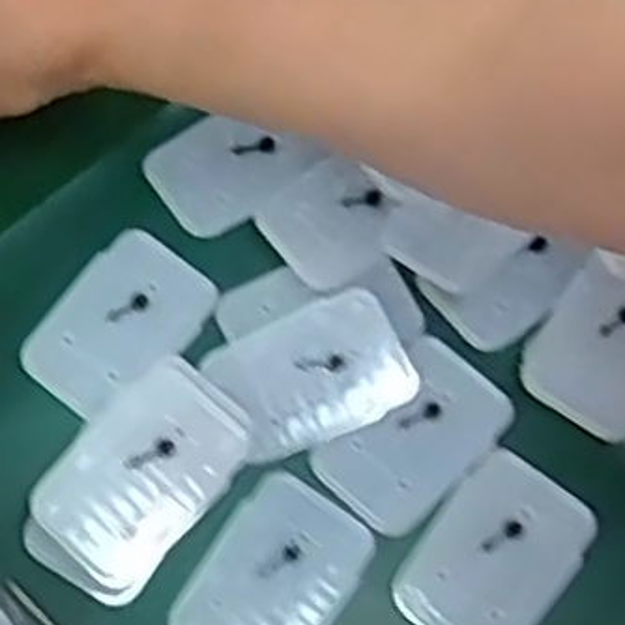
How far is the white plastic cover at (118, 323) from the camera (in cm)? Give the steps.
Edge pixels: (179, 256), (59, 401)
Actual span ≈ 6.9 cm
Apparent span = √((179 − 59)² + (401 − 256)²) = 188 px
Focal length ≈ 1100 px
Depth = focal length × actual span / apparent span = 1100 × 6.9 / 188 = 40.4 cm
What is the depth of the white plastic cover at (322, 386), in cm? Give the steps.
Edge pixels: (246, 460), (418, 374)
Actual span ≈ 6.9 cm
Apparent span = √((418 − 246)² + (460 − 374)²) = 192 px
Depth = focal length × actual span / apparent span = 1100 × 6.9 / 192 = 39.5 cm
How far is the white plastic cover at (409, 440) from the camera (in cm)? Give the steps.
Edge pixels: (477, 371), (348, 507)
Actual span ≈ 6.7 cm
Apparent span = √((477 − 348)² + (507 − 371)²) = 187 px
Depth = focal length × actual span / apparent span = 1100 × 6.7 / 187 = 39.4 cm
